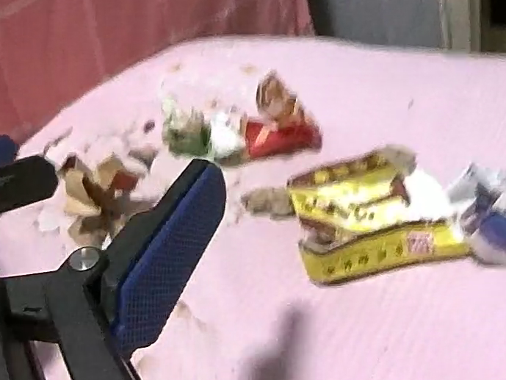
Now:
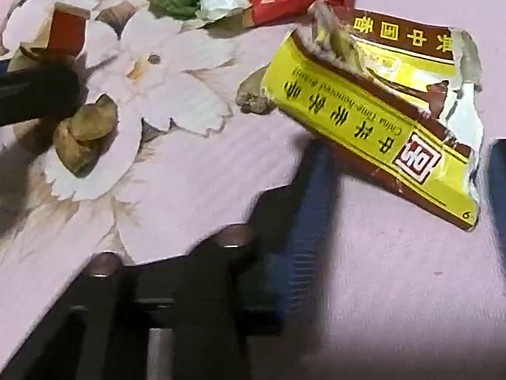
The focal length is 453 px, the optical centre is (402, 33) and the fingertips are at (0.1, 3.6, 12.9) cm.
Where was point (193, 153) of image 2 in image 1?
[223, 255]
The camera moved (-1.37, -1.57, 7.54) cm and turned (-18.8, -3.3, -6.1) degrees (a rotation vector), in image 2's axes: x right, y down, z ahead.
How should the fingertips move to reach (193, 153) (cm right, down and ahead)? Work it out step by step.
Match in image 1: (223, 255)
Lens distortion: too large to triangulate
Estimated depth ~ 12.4 cm
Right of the camera ~ -6.4 cm
Down from the camera ~ 3.7 cm
From the fingertips = (right, down, depth) - fingertips = (-6.4, 3.7, 12.4) - (0.1, 3.6, 12.9) = (-6.5, 0.1, -0.5) cm
Is that point where the fingertips would close? no
